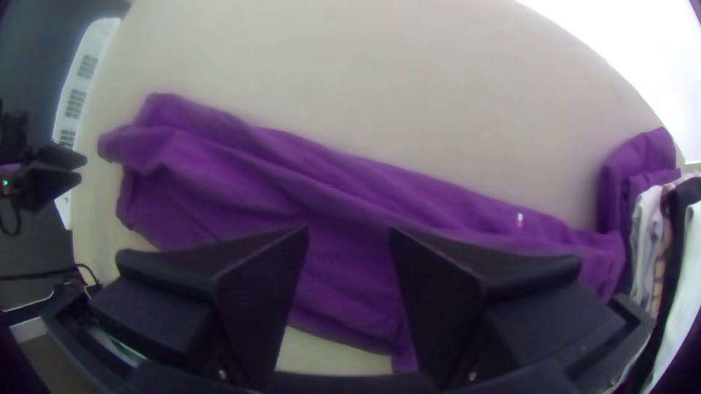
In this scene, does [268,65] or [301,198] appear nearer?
[301,198]

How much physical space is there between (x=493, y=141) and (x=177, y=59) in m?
0.38

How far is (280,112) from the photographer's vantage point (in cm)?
22.2

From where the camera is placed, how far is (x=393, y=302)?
0.17 metres

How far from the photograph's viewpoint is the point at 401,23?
0.689ft

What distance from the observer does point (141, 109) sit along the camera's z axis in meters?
0.25

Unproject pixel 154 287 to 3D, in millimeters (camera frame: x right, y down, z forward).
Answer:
(-43, 26, 38)

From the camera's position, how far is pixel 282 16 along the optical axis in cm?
23.0

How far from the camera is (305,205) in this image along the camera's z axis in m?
0.19

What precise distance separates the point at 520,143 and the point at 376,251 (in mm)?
158

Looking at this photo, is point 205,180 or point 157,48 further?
point 157,48

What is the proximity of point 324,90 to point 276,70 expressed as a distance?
0.186 ft

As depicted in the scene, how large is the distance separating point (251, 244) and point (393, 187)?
0.14m

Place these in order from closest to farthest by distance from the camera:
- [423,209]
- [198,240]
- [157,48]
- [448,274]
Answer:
[448,274] < [423,209] < [198,240] < [157,48]

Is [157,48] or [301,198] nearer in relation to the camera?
[301,198]

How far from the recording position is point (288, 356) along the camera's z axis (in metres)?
0.21

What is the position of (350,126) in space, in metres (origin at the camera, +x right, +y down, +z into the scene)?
(0.000, -0.035, 0.211)

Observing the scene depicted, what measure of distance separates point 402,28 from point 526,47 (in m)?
0.13

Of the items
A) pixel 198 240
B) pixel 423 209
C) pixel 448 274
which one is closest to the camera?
pixel 448 274

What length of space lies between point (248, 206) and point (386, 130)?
13.2 centimetres

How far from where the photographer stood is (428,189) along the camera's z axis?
0.623ft

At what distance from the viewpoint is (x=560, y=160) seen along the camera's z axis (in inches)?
7.08

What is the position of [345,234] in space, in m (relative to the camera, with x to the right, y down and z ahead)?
(-0.004, 0.050, 0.181)
